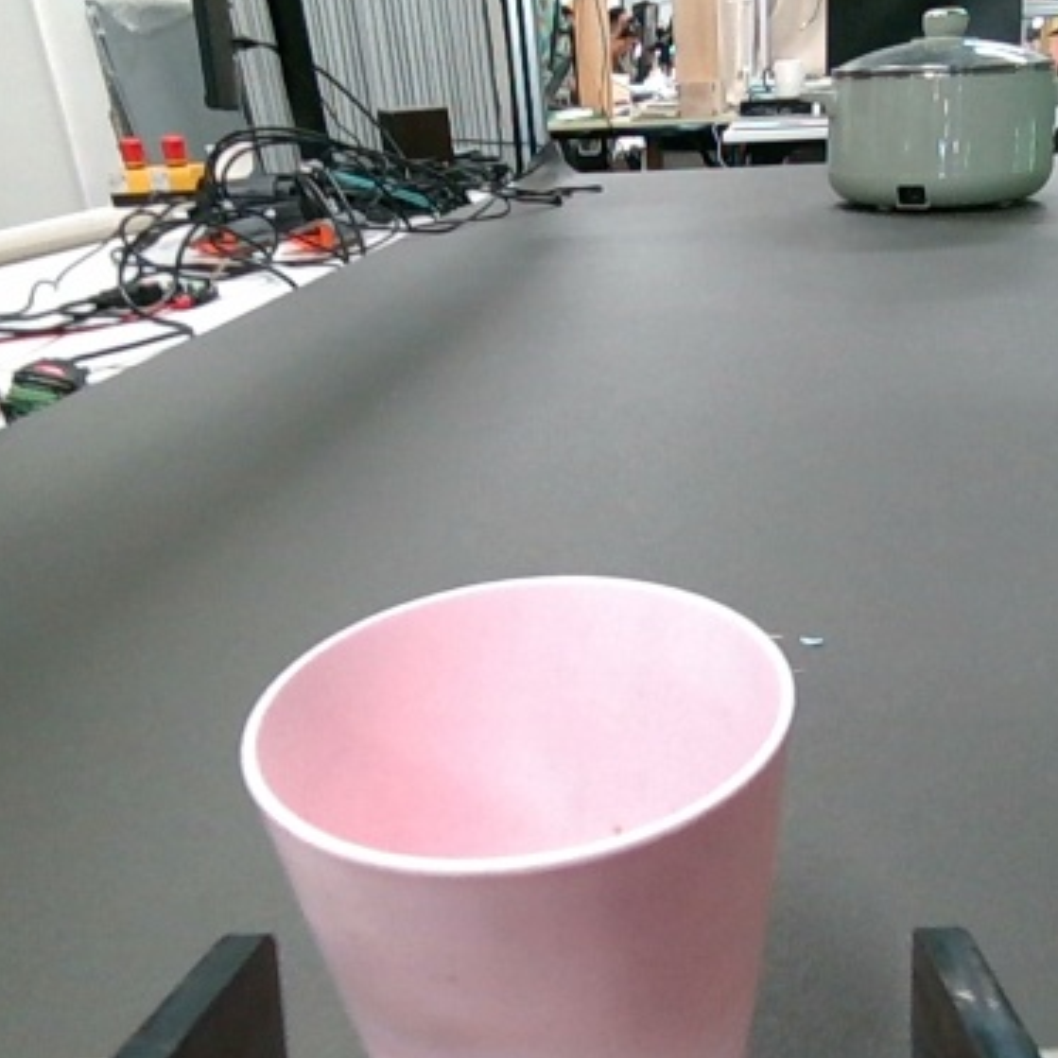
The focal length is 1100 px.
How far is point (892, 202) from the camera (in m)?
1.173
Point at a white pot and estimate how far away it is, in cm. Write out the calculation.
Location: (943, 114)
Opposite edges: (832, 109), (1053, 109)
Span in pixels = 1053 - 832 = 221 px
Physical span ≈ 22.9 cm
Depth = focal length * physical span / span in pixels = 1100 * 22.9 / 221 = 114.0 cm
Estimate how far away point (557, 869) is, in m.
0.122
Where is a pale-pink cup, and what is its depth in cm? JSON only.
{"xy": [514, 781], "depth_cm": 19.1}
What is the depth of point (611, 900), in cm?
12.7
